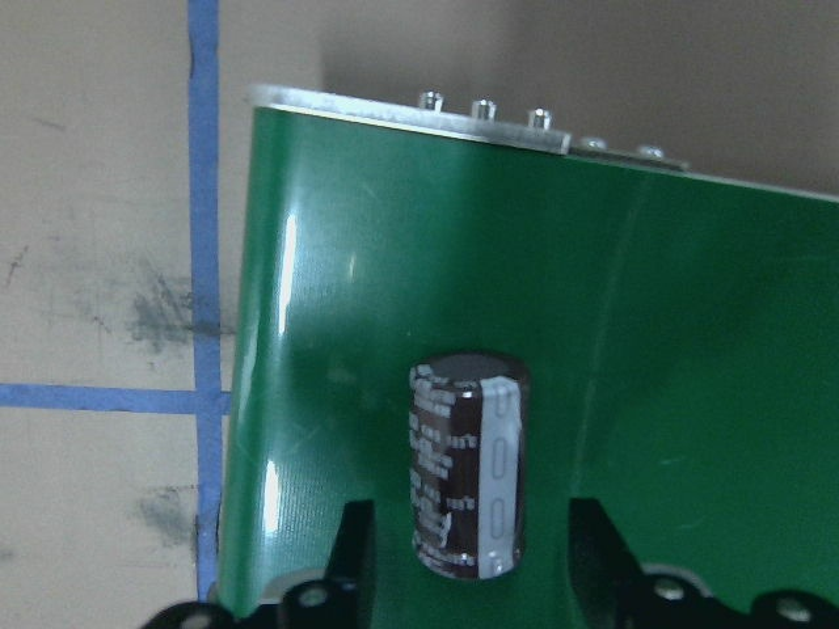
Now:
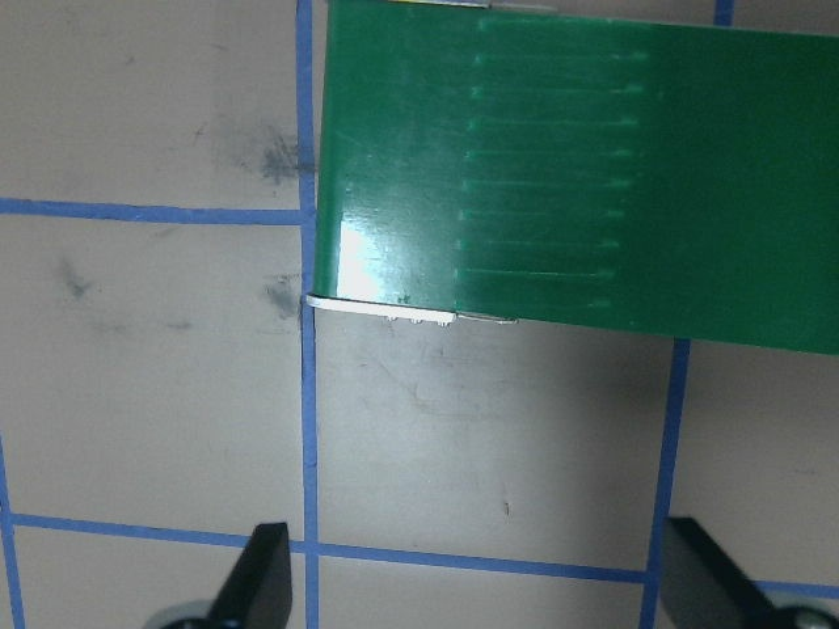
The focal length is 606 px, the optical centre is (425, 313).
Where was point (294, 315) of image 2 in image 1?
[185, 542]
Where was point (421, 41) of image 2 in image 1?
[432, 203]
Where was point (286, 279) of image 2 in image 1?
[173, 493]
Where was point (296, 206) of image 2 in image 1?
[190, 386]
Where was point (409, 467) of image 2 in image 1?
out of view
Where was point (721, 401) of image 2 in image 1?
out of view
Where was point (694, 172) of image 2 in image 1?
out of view
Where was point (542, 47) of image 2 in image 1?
[651, 229]
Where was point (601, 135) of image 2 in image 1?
[731, 377]
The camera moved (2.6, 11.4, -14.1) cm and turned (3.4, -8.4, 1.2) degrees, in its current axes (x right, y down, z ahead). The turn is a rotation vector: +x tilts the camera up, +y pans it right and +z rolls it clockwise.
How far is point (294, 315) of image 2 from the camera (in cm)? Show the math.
Match in image 1: (185, 542)
Lens distortion: small
With the camera's turn undone = (185, 542) rotated by (-3.4, 8.4, -1.2) degrees = (283, 577)
Parallax in y = 577 - 315 = 262 px
Pixels from centre = 577 - 313 = 264 px
Depth = (focal length * move down - pixels from centre * move ahead) / parallax = (606 * 11.4 - 264 * (-14.1)) / 262 = (6908.4 - (-3722.4)) / 262 = 10630.8 / 262 = 40.6 cm
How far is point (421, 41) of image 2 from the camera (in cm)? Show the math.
Match in image 1: (432, 203)
Lens distortion: small
With the camera's turn undone = (432, 203) rotated by (-3.4, 8.4, -1.2) degrees = (519, 238)
Parallax in y = 238 - 41 = 197 px
Pixels from centre = 238 - 313 = -75 px
Depth = (focal length * move down - pixels from centre * move ahead) / parallax = (606 * 11.4 - (-75) * (-14.1)) / 197 = (6908.4 - 1057.5) / 197 = 5850.9 / 197 = 29.7 cm
